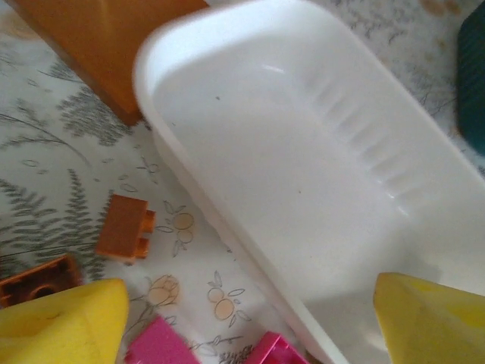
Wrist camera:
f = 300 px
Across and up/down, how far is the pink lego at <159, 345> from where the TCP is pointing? 43mm to the left; 59mm down
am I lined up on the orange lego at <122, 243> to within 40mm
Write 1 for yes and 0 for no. 0
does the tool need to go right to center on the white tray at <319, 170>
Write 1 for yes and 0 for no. 1
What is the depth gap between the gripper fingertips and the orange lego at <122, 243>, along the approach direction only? 52mm
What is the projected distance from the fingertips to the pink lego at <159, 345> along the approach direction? 22mm
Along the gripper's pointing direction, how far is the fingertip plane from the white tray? 150mm
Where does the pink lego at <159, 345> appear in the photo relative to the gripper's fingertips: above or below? below
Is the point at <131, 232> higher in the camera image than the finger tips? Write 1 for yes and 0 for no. 1
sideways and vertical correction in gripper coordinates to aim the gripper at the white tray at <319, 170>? 58mm to the right; 24mm down
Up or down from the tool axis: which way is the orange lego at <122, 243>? down
